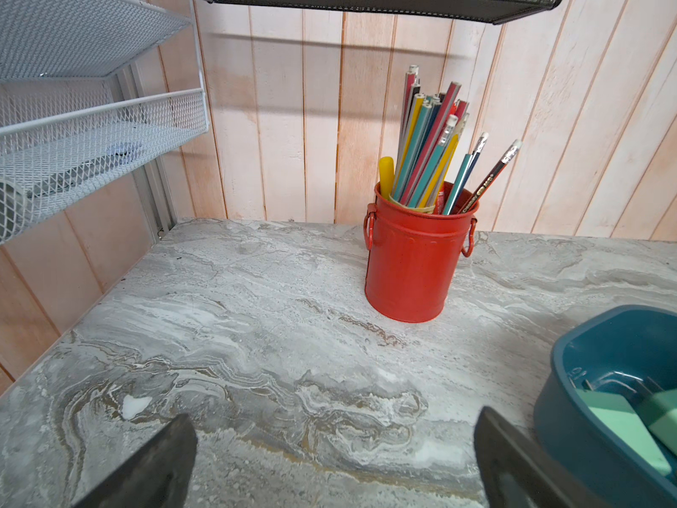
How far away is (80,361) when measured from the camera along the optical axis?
23.8 cm

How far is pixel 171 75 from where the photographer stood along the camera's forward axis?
37.3 centimetres

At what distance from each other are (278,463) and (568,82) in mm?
522

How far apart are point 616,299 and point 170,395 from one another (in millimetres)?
472

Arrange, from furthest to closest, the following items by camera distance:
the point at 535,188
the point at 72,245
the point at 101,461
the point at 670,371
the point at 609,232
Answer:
the point at 609,232 → the point at 535,188 → the point at 72,245 → the point at 670,371 → the point at 101,461

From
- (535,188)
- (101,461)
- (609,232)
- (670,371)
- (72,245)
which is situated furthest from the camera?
(609,232)

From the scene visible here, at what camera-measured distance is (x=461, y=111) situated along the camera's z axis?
0.204 metres

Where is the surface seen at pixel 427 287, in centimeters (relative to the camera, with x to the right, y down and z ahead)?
(8.2, 2.9, 26.5)

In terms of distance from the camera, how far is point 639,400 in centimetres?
22.0

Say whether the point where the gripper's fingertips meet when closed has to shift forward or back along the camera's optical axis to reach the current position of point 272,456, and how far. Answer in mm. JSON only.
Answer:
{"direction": "forward", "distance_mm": 93}

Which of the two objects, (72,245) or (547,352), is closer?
(547,352)

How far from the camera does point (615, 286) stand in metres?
0.353

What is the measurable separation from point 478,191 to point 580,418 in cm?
15.7

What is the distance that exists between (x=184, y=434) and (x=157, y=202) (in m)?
0.426

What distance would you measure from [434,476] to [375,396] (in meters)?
0.061

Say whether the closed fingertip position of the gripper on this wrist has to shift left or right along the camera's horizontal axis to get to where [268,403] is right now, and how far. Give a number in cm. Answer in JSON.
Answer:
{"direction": "left", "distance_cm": 5.3}

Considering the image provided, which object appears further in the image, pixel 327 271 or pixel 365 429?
pixel 327 271

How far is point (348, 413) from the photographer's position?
0.214m

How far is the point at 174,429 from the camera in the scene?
82mm

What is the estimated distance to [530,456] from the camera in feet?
0.229

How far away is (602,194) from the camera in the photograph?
1.489ft

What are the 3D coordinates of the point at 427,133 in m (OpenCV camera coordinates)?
(0.065, -0.081, 0.208)

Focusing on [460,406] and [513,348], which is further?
[513,348]

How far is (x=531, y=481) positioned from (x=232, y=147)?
17.43 inches

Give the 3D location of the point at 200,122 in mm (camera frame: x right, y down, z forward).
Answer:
(-164, -146, 337)

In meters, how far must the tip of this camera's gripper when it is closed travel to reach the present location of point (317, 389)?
0.143

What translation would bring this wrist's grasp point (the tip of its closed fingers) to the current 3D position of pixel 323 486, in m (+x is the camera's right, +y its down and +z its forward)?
(-0.008, 0.085, 0.082)
